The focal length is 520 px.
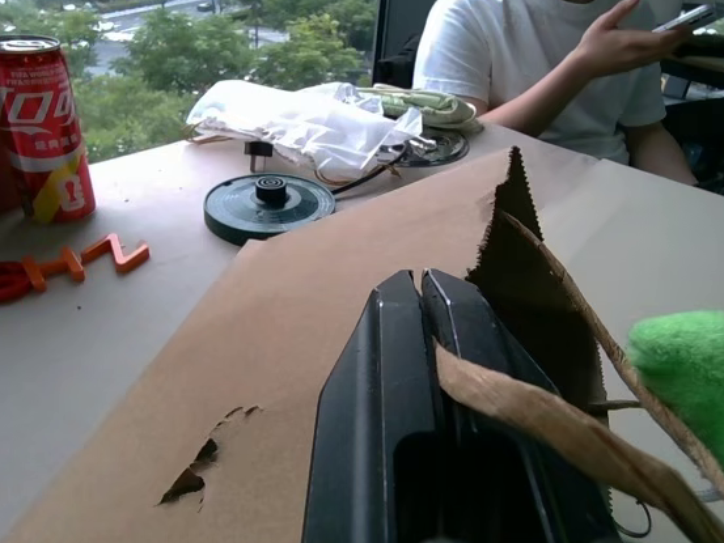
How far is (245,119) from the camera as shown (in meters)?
0.565

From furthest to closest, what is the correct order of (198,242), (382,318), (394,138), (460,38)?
(460,38) → (394,138) → (198,242) → (382,318)

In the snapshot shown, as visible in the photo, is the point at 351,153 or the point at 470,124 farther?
the point at 470,124

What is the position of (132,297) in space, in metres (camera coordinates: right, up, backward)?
(-0.161, -0.019, -0.366)

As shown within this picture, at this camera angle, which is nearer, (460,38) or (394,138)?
(394,138)

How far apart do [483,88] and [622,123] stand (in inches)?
10.75

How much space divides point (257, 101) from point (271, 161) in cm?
9.1

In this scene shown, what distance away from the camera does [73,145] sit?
409 millimetres

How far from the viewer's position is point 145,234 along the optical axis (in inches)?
16.92

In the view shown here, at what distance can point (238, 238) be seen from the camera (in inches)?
16.57

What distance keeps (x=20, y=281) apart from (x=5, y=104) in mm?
129

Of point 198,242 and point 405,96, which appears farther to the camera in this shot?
point 405,96

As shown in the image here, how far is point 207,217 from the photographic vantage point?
17.33 inches

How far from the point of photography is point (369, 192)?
1.733ft

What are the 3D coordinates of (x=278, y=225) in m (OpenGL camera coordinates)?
(-0.068, 0.037, -0.424)

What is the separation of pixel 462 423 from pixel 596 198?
1.907ft

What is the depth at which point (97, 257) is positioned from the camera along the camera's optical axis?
0.399m

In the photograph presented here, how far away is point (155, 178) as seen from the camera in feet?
1.698

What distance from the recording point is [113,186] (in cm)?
49.6

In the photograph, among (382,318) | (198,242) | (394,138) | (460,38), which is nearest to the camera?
(382,318)

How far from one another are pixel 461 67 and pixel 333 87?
0.324 metres

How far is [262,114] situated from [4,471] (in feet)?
1.383

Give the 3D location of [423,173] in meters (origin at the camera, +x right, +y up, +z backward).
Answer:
(0.070, 0.111, -0.586)
